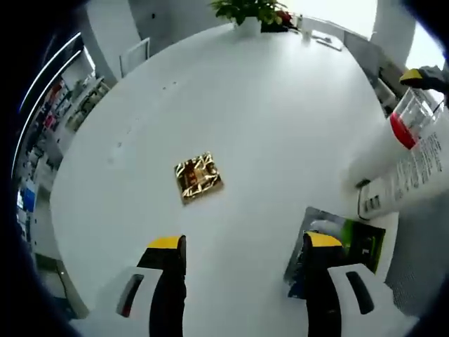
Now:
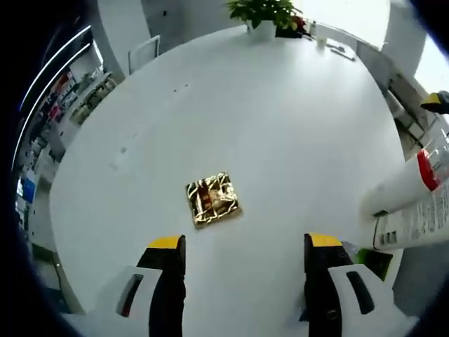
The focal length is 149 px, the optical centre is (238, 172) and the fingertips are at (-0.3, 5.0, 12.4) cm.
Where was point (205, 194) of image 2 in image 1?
[191, 172]
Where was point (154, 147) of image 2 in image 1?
[147, 138]
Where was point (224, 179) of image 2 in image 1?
[208, 158]
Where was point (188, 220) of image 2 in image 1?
[176, 197]
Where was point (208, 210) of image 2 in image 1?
[194, 186]
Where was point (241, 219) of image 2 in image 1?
[223, 192]
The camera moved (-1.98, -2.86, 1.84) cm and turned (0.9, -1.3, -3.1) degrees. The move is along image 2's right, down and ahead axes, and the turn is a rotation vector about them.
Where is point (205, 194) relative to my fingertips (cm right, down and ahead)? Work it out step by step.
Same point in image 1: (191, 172)
Lens distortion: small
Corrected for the turn = (191, 172) rotated by (-0.9, 1.3, 3.1) degrees = (195, 172)
Parallax in y = 172 - 194 = -22 px
Pixels from centre = 172 - 172 = 0 px
Depth = (focal length * move down - pixels from centre * move ahead) / parallax = (149 * (-2.86) - 0 * 1.84) / (-22) = (-426.14 - 0) / (-22) = -426.14 / (-22) = 19.4 cm
Right of the camera ≈ -4.4 cm
Down from the camera ≈ 3.0 cm
From the fingertips = (right, down, depth) - fingertips = (-4.4, 3.0, 19.4) - (-0.3, 5.0, 12.4) = (-4.1, -2.0, 7.0) cm
Between the fingers? no
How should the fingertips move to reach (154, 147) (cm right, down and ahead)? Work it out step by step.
Same point in image 1: (147, 138)
Lens distortion: too large to triangulate
Depth ≈ 23.7 cm
Right of the camera ≈ -15.3 cm
Down from the camera ≈ -4.6 cm
From the fingertips = (right, down, depth) - fingertips = (-15.3, -4.6, 23.7) - (-0.3, 5.0, 12.4) = (-15.0, -9.6, 11.3) cm
Between the fingers? no
